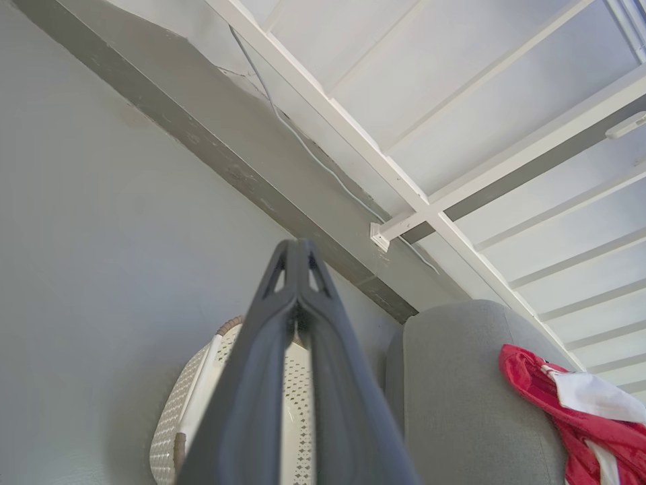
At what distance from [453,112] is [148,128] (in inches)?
32.15

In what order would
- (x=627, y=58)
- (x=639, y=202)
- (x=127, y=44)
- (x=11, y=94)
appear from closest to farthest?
(x=11, y=94) < (x=127, y=44) < (x=627, y=58) < (x=639, y=202)

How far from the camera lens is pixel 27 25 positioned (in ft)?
1.74

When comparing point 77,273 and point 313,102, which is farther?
point 313,102

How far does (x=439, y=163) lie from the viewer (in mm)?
1079

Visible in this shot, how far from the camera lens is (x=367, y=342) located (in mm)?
849

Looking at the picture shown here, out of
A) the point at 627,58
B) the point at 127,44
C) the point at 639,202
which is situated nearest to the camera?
the point at 127,44

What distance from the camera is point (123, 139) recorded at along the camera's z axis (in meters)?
0.58

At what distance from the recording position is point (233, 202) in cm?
72.8

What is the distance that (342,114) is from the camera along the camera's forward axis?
751mm

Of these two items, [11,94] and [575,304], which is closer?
[11,94]

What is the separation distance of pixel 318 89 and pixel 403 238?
57.8 cm

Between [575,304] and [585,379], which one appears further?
[575,304]

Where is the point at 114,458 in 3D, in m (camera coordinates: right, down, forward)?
(-0.258, 0.270, 0.376)

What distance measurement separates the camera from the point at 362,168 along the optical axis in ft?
3.55

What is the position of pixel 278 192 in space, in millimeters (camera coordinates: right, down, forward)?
(-104, -117, 751)

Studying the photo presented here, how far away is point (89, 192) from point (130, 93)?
10.50 inches

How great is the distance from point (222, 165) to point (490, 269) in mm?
801

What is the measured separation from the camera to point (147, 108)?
644 mm

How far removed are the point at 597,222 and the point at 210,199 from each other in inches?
47.08

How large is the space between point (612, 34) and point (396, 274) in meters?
0.78

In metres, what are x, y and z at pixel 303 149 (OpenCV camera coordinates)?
(-0.058, -0.265, 0.924)

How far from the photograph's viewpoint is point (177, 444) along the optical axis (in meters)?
0.31
